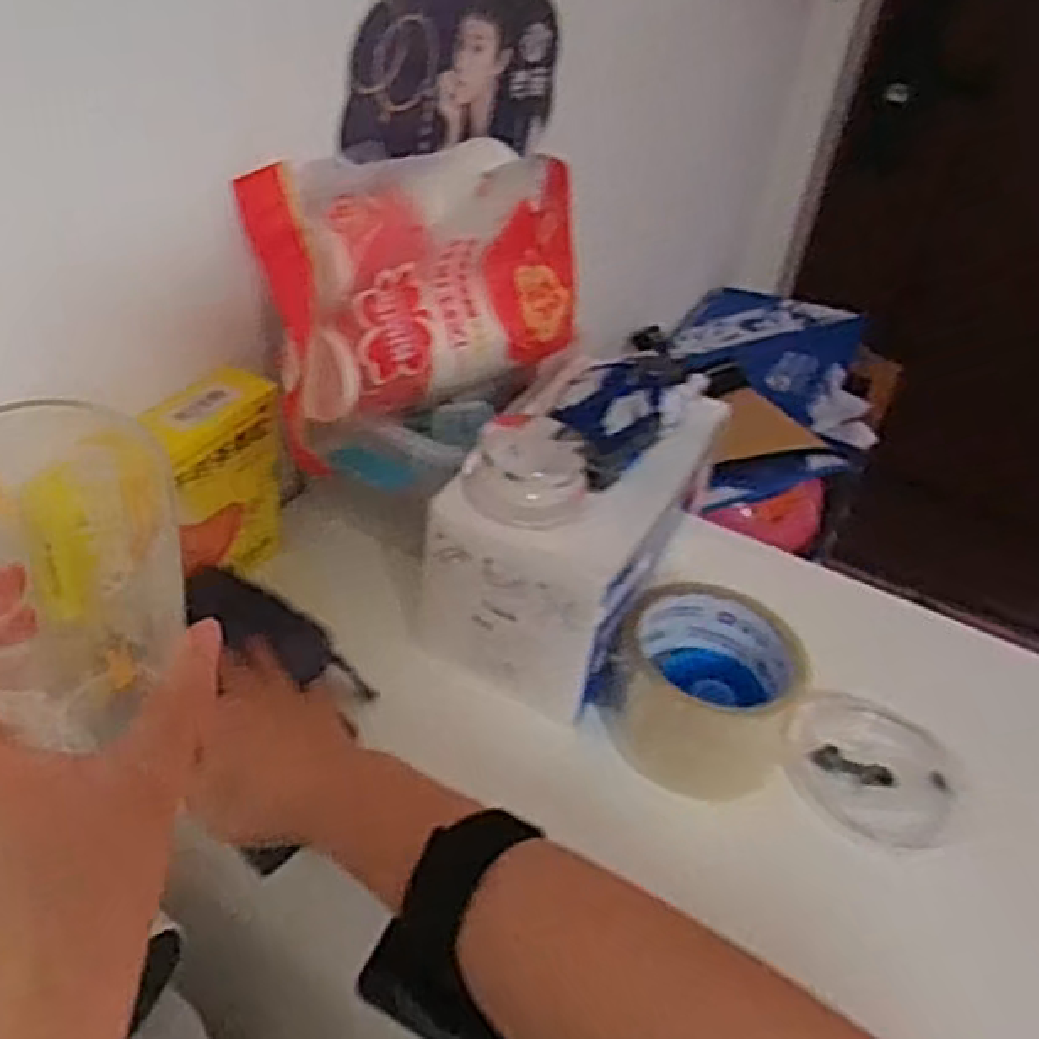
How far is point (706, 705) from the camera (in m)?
0.487
